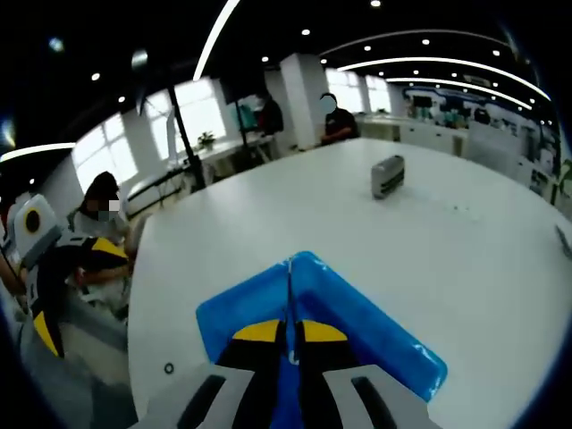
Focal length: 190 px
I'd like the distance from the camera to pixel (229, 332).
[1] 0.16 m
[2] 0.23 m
1
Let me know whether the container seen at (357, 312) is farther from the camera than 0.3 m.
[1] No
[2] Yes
1
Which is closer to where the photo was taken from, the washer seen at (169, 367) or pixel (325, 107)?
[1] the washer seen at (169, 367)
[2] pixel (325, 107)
1
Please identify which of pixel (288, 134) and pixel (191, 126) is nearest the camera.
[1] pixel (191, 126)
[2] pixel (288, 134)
1
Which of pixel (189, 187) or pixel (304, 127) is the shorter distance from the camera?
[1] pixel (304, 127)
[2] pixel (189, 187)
2
